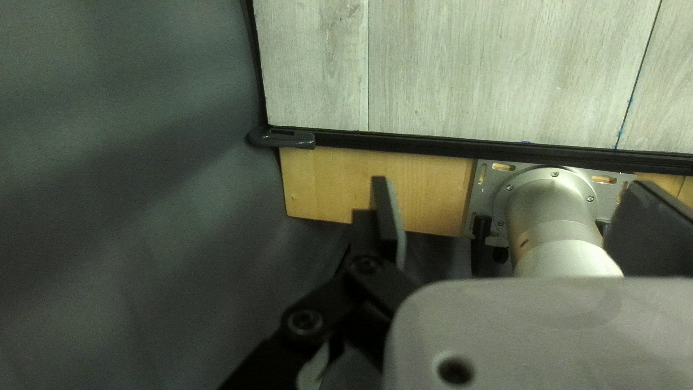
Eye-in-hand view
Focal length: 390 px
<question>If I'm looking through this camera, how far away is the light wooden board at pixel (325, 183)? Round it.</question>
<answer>It's about 59 cm away.</answer>
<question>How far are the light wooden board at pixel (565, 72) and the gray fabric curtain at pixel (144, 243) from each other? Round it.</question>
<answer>About 49 cm, straight-line.</answer>
